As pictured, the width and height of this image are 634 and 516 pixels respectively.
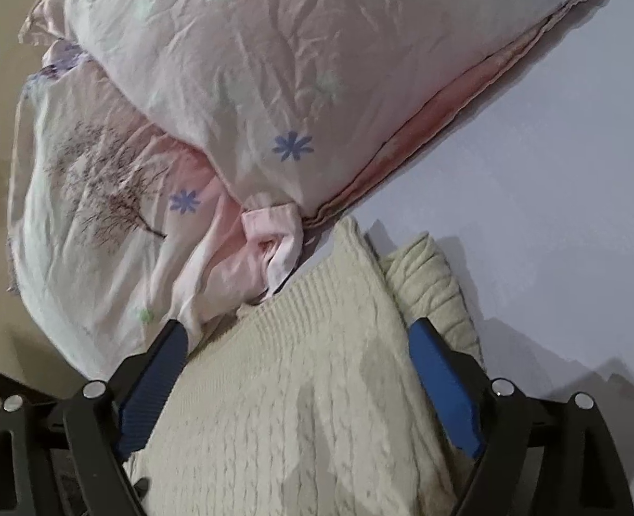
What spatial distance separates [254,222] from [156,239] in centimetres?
9.7

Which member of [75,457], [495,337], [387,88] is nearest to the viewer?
[75,457]

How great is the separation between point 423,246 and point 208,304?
215 millimetres

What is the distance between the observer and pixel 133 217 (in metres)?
0.259

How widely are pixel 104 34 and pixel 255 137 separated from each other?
0.157 m

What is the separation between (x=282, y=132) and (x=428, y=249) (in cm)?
11.8

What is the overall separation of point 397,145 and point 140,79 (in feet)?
0.638

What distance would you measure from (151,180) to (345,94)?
0.603 feet

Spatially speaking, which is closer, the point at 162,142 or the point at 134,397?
the point at 134,397

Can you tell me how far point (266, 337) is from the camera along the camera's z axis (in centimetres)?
24.3

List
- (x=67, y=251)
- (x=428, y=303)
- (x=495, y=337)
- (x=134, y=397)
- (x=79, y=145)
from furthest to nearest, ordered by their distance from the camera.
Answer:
(x=67, y=251)
(x=79, y=145)
(x=428, y=303)
(x=495, y=337)
(x=134, y=397)

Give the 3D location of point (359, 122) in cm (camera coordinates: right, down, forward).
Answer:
(2.8, -8.7, 19.1)

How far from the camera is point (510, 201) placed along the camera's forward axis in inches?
5.50

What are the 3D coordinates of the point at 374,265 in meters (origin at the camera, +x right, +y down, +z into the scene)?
(0.033, 0.004, 0.180)

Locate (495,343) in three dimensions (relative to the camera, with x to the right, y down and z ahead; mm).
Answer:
(81, 39, 125)

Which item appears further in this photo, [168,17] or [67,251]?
[67,251]

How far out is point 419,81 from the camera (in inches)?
6.62

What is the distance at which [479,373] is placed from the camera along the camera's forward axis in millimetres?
83

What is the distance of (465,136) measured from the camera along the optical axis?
0.173 m

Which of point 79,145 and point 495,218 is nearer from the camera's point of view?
point 495,218

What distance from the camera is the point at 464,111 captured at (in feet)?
0.588

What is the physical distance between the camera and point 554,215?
11.9 cm

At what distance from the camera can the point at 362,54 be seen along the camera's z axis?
0.156m
